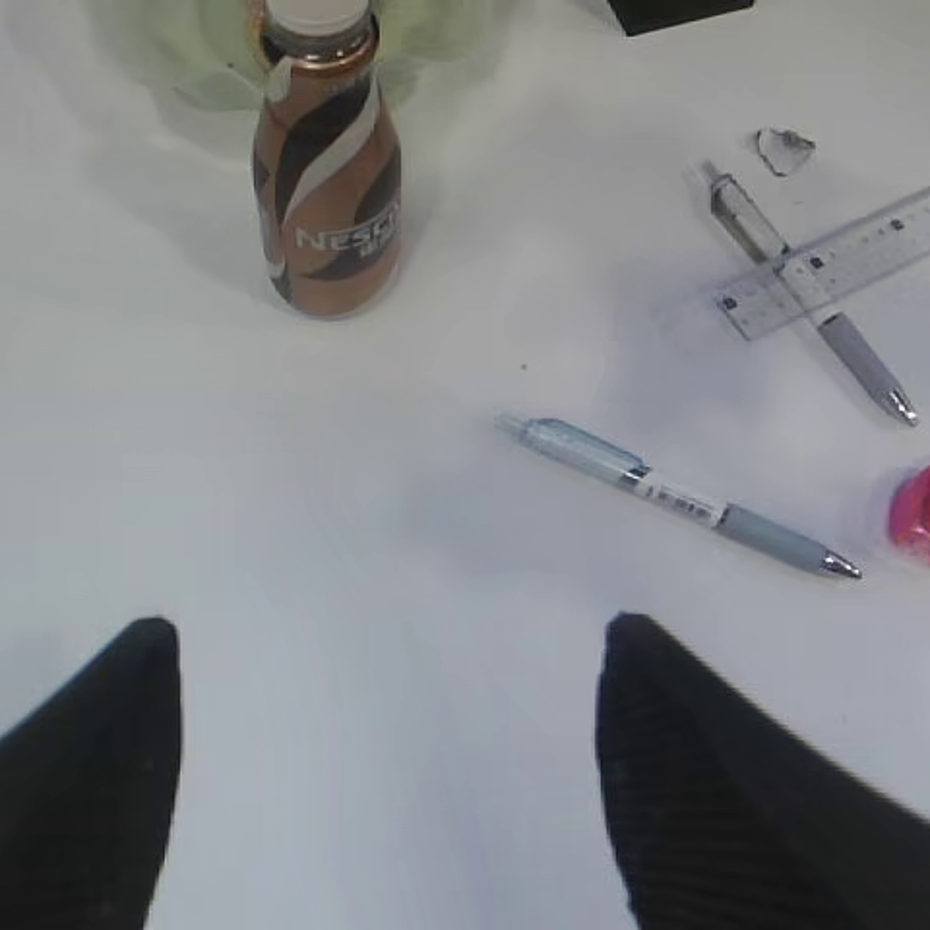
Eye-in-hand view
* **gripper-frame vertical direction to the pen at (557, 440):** down
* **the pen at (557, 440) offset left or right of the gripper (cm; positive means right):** 7
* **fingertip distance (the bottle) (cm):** 24
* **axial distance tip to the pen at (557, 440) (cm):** 26
